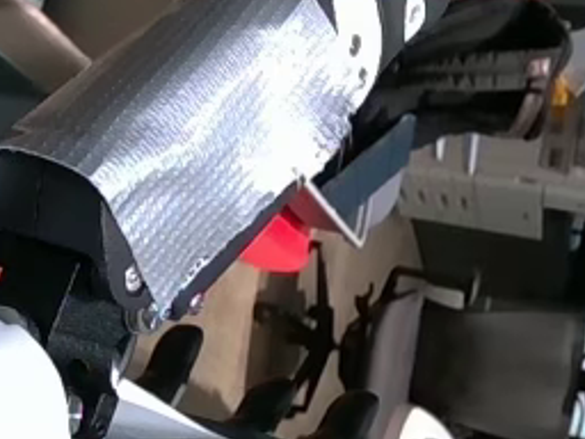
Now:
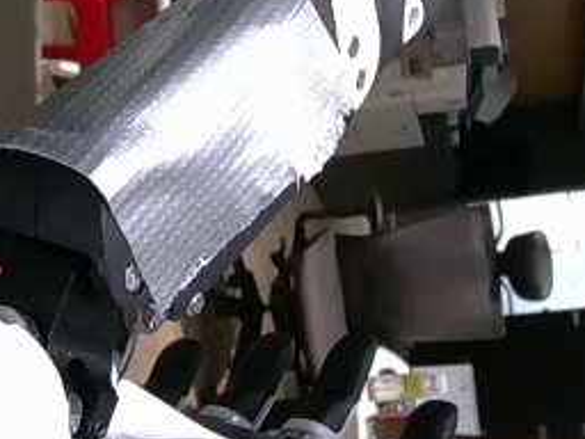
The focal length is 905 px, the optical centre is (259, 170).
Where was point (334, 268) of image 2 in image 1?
[414, 330]
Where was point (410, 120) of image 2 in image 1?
[534, 210]
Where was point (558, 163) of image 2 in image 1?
out of view
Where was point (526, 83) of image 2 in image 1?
out of view
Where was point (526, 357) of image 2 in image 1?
out of view
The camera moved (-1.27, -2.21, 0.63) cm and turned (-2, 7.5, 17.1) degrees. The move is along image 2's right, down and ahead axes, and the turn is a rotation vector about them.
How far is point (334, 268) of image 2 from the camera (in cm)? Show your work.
Match in image 1: (414, 330)
Lens distortion: small
With the camera's turn undone = (414, 330) rotated by (2, -7.5, -17.1) degrees = (330, 262)
Parallax in y = 262 - 268 = -6 px, too small to triangulate
Estimated depth ~ 295.1 cm
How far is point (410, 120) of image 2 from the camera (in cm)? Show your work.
Match in image 1: (534, 210)
Lens distortion: small
With the camera's turn undone = (534, 210) rotated by (2, -7.5, -17.1) degrees = (406, 115)
Parallax in y = 115 - 120 = -5 px, too small to triangulate
Estimated depth ~ 390.3 cm
